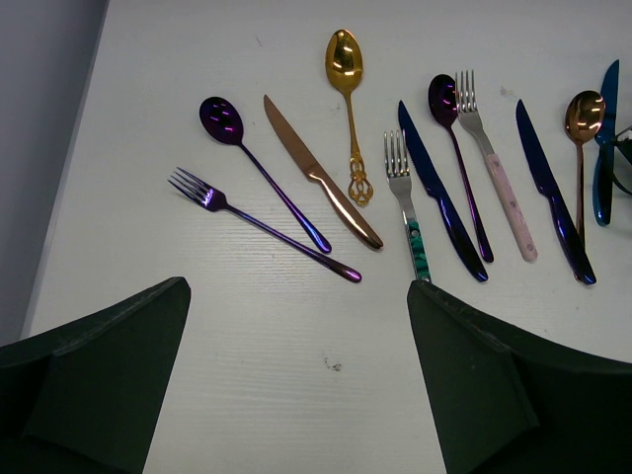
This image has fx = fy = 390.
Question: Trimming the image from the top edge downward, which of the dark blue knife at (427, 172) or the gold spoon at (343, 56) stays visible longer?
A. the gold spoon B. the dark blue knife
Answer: B

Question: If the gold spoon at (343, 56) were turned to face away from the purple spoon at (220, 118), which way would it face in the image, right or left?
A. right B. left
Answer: A

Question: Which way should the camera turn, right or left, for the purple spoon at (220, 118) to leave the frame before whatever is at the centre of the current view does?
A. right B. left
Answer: A

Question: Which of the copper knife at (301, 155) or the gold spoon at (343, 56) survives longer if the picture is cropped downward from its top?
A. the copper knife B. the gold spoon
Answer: A

